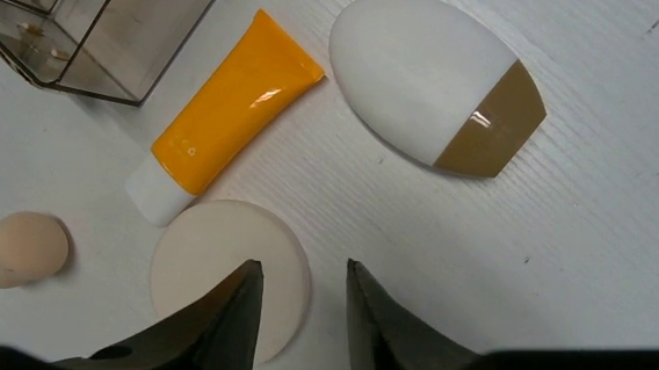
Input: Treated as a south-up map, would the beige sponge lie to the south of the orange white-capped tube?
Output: no
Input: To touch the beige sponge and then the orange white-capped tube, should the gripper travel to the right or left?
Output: right
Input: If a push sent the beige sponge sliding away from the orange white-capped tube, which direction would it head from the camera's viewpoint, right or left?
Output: left
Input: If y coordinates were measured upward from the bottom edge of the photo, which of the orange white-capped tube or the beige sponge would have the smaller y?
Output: the beige sponge
